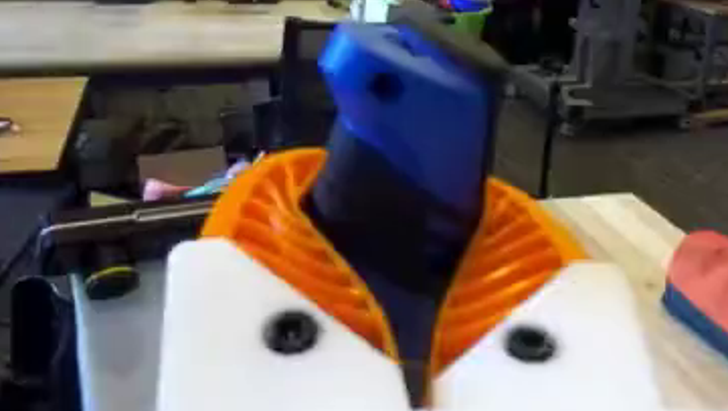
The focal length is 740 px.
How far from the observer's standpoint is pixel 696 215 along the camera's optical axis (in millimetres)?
3159

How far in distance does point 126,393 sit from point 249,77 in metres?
2.029

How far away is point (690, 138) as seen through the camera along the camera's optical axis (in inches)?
158.84

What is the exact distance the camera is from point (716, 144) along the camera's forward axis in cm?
394.5

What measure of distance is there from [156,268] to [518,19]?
474.2 cm

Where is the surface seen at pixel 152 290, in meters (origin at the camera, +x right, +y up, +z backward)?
(-0.085, -0.034, -0.310)

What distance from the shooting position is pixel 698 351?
742mm

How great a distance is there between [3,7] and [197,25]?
76.8 cm

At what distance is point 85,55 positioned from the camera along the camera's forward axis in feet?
7.062

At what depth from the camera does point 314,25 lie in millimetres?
1848

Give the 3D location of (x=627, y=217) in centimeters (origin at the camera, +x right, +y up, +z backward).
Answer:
(36.6, -1.7, -101.3)

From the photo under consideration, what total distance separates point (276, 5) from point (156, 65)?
863 mm

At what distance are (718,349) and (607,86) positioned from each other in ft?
11.935

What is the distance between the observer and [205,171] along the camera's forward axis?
1241 mm

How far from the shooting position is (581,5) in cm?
402.8

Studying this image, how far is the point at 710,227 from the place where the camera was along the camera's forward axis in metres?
3.062

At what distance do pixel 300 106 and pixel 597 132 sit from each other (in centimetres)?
263.0

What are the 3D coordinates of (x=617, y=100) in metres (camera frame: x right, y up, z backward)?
(1.431, 0.591, -4.059)
